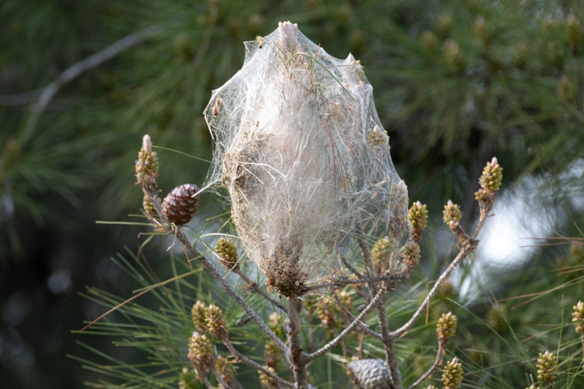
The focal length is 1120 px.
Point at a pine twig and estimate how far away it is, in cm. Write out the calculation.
Pixel: (229, 287)
Edge pixels: (176, 230), (287, 350)
Span in pixels = √((287 − 176)² + (350 − 230)²) = 163 px
Real span ≈ 14.2 cm
Depth = focal length × real span ÷ span in pixels = 1120 × 14.2 ÷ 163 = 97.6 cm
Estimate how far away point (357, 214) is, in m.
0.97
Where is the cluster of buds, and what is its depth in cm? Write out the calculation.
Pixel: (148, 177)
Edge pixels: (145, 135), (150, 217)
Span in pixels = √((150 − 145)² + (217 − 135)²) = 82 px
Real span ≈ 7.2 cm
Depth = focal length × real span ÷ span in pixels = 1120 × 7.2 ÷ 82 = 98.3 cm
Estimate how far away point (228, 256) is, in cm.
97.1
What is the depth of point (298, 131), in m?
0.94
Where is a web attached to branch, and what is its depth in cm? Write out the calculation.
Pixel: (302, 159)
Edge pixels: (272, 33), (333, 276)
Span in pixels = √((333 − 272)² + (276 − 33)²) = 251 px
Real span ≈ 21.6 cm
Depth = focal length × real span ÷ span in pixels = 1120 × 21.6 ÷ 251 = 96.4 cm
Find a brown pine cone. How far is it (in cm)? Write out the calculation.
Pixel: (181, 204)
Edge pixels: (169, 221), (194, 184)
Span in pixels = √((194 − 169)² + (221 − 184)²) = 45 px
Real span ≈ 3.8 cm
Depth = focal length × real span ÷ span in pixels = 1120 × 3.8 ÷ 45 = 94.6 cm
